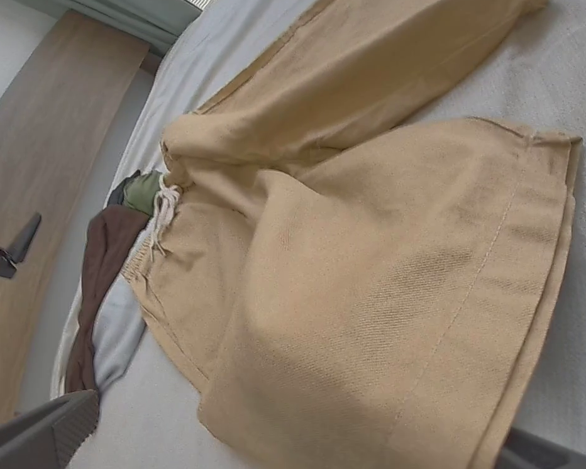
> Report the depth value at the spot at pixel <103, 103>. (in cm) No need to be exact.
The depth is 101 centimetres.
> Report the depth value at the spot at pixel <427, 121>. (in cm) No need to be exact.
The depth is 19 centimetres.
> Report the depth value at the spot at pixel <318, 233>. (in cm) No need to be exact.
The depth is 18 centimetres.
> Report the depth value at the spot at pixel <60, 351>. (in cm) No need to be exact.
The depth is 66 centimetres.
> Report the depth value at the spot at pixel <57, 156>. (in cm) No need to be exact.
The depth is 87 centimetres.
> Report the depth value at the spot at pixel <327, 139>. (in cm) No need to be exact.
The depth is 23 centimetres.
